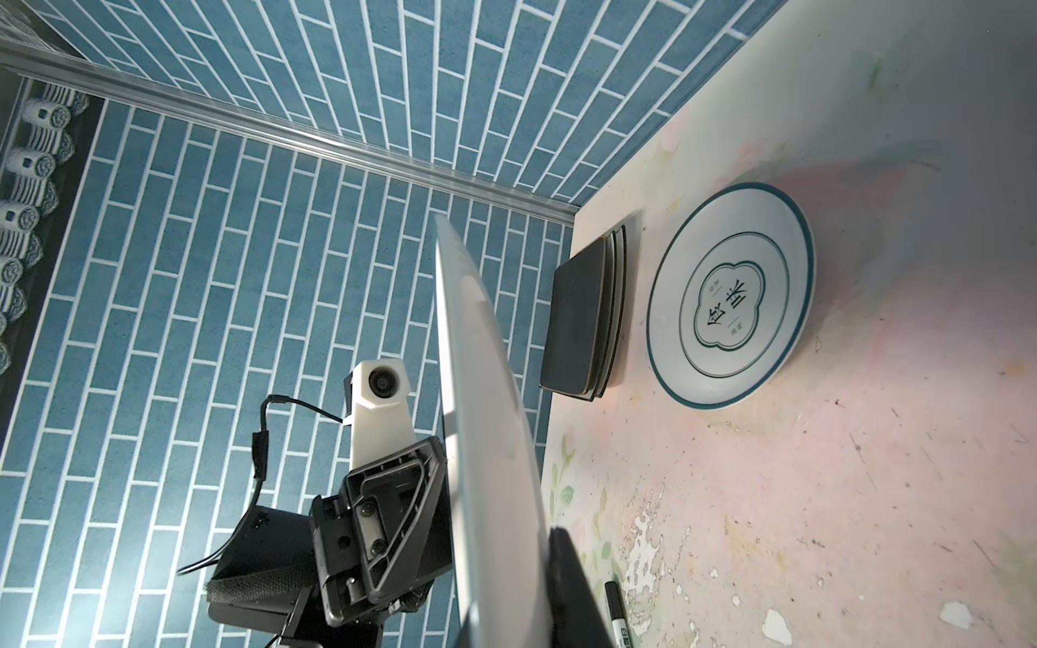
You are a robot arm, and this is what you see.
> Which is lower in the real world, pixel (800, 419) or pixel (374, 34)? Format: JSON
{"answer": "pixel (800, 419)"}
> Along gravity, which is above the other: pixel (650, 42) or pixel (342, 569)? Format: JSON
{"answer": "pixel (342, 569)"}
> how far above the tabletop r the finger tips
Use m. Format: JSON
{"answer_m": 0.216}
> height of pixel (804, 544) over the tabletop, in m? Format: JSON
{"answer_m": 0.000}
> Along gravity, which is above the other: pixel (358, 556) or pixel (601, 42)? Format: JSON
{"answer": "pixel (358, 556)"}
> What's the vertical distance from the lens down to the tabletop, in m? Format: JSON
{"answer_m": 0.248}
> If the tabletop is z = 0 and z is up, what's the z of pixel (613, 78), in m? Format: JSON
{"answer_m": 0.079}
